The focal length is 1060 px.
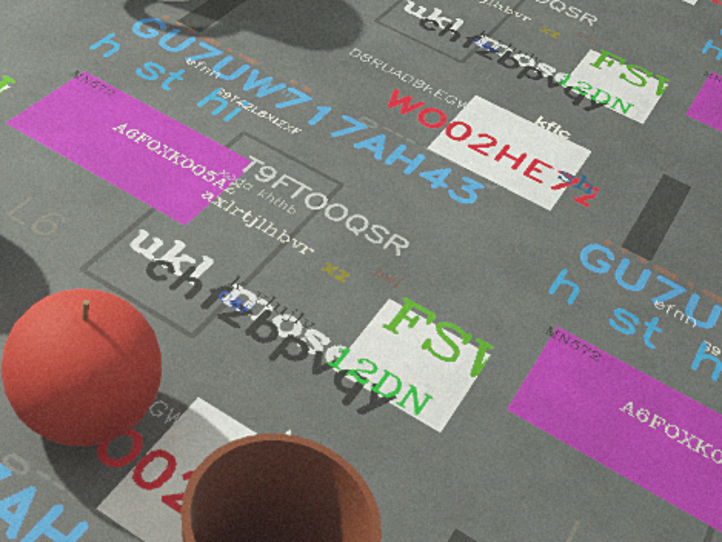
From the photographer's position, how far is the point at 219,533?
1.284 ft

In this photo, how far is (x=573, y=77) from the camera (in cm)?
73.7

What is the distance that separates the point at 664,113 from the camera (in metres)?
0.729

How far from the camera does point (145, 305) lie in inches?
20.13

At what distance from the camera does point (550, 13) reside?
792mm

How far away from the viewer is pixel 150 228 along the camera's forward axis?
548mm

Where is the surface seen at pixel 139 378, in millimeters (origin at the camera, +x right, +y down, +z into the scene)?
(-89, 43, 422)

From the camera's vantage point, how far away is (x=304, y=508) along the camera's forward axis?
39.0cm

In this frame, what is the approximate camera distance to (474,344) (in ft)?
1.777

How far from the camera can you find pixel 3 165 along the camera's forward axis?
558 millimetres

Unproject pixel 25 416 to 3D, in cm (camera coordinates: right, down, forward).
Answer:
(-13.5, 5.9, 41.9)

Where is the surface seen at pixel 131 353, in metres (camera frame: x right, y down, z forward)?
(-0.092, 0.033, 0.421)
